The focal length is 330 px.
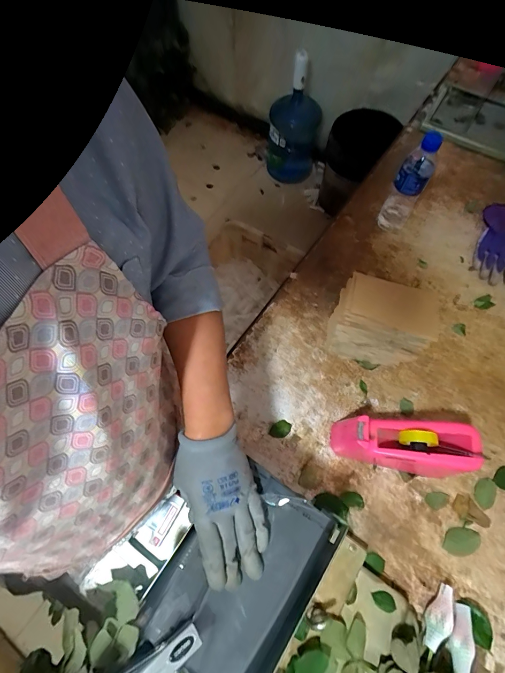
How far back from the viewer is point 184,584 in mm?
373

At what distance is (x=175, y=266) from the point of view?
1.214ft

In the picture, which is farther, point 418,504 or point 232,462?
point 418,504

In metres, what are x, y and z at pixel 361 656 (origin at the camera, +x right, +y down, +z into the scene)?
(0.149, 0.436, 0.452)

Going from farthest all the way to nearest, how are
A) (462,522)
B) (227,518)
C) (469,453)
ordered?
1. (462,522)
2. (469,453)
3. (227,518)

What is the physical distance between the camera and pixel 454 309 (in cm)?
69.5

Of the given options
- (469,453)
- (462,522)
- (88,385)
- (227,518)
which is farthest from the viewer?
(462,522)

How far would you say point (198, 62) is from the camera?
1.774 m

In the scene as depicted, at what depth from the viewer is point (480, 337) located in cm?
66.2

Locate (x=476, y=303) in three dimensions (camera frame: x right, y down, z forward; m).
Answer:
(0.469, -0.070, 0.693)

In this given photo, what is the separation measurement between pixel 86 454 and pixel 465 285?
76.8 centimetres

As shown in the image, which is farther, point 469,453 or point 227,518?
point 469,453

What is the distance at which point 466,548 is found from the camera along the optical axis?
523 millimetres

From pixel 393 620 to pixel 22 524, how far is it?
506 mm

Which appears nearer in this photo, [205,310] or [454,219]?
[205,310]

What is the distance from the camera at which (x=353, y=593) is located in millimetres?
480

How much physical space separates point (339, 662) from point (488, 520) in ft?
1.030

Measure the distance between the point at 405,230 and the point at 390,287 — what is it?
28.4 cm

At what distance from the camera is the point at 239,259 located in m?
1.455

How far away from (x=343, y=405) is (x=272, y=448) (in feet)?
0.501

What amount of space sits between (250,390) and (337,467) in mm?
202

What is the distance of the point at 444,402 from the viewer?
2.026ft

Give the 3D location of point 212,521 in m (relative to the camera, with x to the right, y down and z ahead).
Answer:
(-0.044, 0.200, 0.359)
